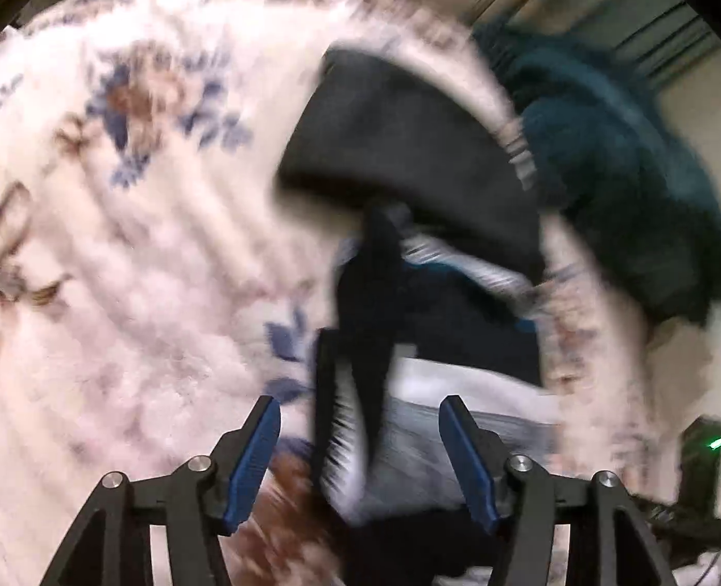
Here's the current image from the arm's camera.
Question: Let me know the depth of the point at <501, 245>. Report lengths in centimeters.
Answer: The camera is 27.2 cm from the point at <501, 245>.

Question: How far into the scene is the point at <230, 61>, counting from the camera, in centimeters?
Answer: Somewhere near 23.5 cm.

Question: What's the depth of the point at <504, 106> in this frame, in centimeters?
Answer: Roughly 51.3 cm.

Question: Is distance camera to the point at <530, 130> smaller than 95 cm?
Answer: yes

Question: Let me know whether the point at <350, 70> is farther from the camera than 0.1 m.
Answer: yes

